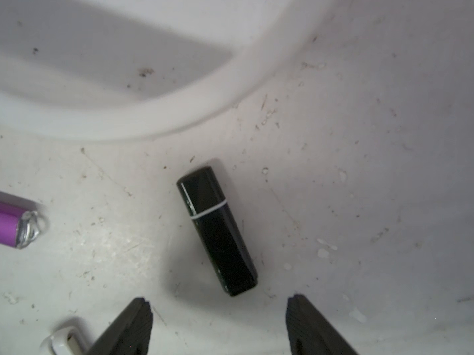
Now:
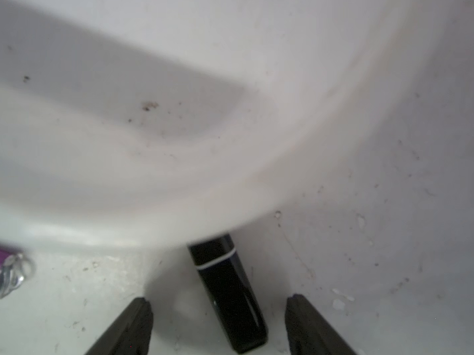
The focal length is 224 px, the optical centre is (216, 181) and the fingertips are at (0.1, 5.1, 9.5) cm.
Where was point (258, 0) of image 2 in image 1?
out of view
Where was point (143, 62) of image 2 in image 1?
[139, 32]
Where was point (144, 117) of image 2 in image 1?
[141, 83]
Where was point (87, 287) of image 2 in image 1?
[95, 240]
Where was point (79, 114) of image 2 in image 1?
[83, 81]
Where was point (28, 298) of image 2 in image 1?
[44, 250]
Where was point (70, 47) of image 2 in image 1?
[73, 21]
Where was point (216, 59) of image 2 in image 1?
[204, 26]
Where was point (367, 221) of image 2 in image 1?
[348, 175]
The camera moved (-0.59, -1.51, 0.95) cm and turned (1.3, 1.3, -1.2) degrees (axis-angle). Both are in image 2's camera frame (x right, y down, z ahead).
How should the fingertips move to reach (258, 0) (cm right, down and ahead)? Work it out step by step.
Same point in image 1: out of view, so can't triangulate
Depth by eye ≈ 8.4 cm
Right of the camera ≈ 1.6 cm
Down from the camera ≈ -6.4 cm
From the fingertips = (right, down, depth) - fingertips = (1.6, -6.4, 8.4) - (0.1, 5.1, 9.5) = (1.5, -11.5, -1.1) cm
If I closed now, would that point be between the fingertips? no
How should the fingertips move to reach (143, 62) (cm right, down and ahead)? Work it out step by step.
Same point in image 1: (139, 32)
Lens distortion: small, but non-square pixels can throw off triangulation
Depth by eye ≈ 8.5 cm
Right of the camera ≈ -2.8 cm
Down from the camera ≈ -4.2 cm
From the fingertips = (right, down, depth) - fingertips = (-2.8, -4.2, 8.5) - (0.1, 5.1, 9.5) = (-2.9, -9.3, -1.0) cm
If I closed now, would that point be between the fingertips? no
